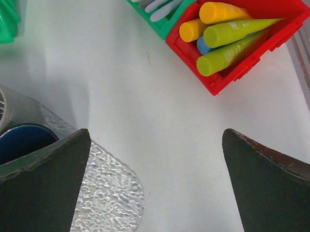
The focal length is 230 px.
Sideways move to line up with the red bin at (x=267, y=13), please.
Right 17.8 centimetres
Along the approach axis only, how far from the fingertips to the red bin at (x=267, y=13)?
~26.2 centimetres
